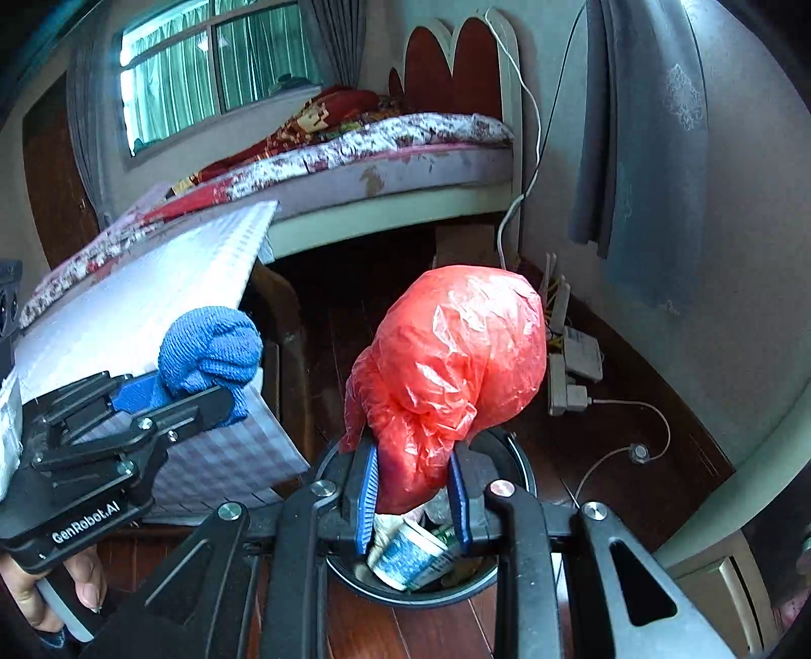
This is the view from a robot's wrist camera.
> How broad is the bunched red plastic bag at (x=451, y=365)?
5 centimeters
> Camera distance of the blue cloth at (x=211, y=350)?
11 centimeters
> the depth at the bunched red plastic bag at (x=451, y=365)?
10 centimeters
